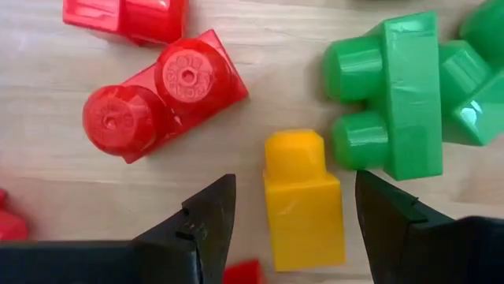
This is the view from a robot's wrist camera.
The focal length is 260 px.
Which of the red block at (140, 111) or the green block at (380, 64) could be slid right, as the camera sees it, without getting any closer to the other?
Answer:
the green block
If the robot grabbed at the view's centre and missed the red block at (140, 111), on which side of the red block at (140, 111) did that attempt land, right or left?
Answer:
right
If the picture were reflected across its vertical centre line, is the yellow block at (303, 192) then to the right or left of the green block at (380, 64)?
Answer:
right
